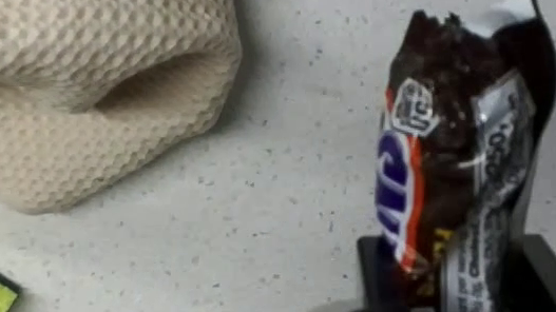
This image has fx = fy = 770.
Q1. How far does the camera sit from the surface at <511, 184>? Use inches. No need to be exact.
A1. Around 6 inches

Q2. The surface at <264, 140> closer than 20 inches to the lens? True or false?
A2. True

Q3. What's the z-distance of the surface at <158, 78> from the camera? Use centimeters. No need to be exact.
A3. Around 28 centimeters

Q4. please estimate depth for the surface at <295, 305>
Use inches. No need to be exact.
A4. Around 14 inches

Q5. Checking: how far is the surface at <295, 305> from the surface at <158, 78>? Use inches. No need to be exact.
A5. Around 5 inches

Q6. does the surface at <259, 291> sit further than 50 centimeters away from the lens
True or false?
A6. False

